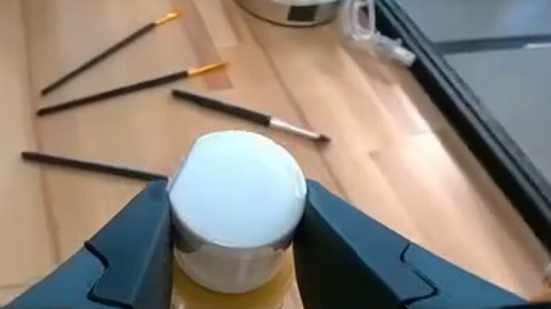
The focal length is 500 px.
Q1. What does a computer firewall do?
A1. A firewall monitors network traffic and blocks connections that its rules don't allow.

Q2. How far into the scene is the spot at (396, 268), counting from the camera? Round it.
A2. 0.07 meters

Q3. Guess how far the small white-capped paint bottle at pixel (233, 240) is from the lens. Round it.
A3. 0.09 meters

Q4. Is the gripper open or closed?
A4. The gripper is partly open, with its fingers on either side of a white-topped container.

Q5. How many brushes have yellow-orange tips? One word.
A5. Two

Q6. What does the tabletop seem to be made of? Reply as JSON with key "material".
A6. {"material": "wood"}

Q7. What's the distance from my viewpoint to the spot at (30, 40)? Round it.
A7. 0.40 meters

